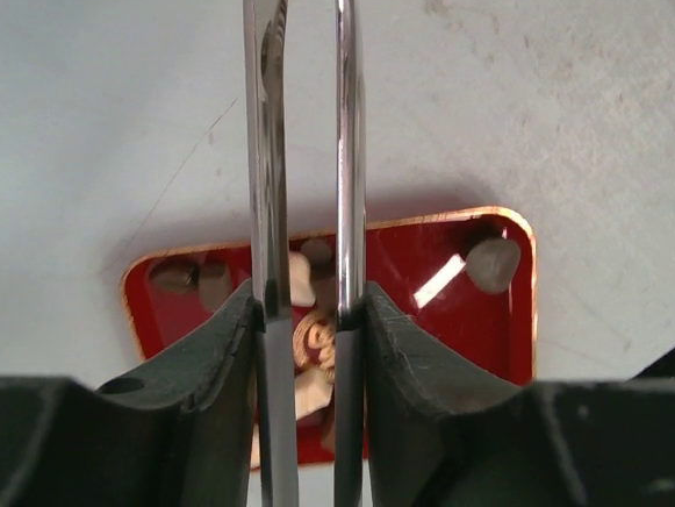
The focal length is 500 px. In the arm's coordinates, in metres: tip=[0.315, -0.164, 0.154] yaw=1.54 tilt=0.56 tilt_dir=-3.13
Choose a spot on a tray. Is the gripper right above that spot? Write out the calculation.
Tray: pixel (452, 327)
Spot straight below the gripper: (320, 178)
Error right in the picture ~ 0.085 m
Error up in the picture ~ -0.097 m
Picture right, in the arm's axes = (cos(yaw), sin(yaw)) = (cos(1.54), sin(1.54)) = (0.031, 1.000)
Picture up, in the arm's axes = (-sin(yaw), cos(yaw)) = (-1.000, 0.031)
Move = error right * picture right + error up * picture up = 0.085 * (0.031, 1.000) + (-0.097) * (-1.000, 0.031) = (0.100, 0.082) m
New position = tip + move = (0.315, -0.164) + (0.100, 0.082) = (0.415, -0.082) m
Length of the move = sqrt(0.100**2 + 0.082**2) = 0.129 m
Lined up (within 0.02 m)? 0.129 >= 0.02, so no
